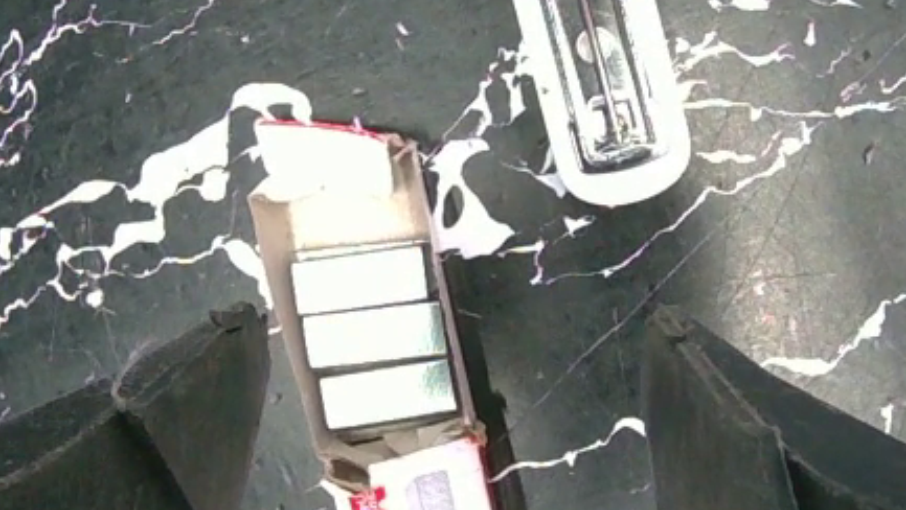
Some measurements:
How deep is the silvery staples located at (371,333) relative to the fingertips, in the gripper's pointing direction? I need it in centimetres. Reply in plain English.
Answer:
I'd say 3.3cm.
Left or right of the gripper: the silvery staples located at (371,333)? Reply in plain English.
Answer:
Should be left.
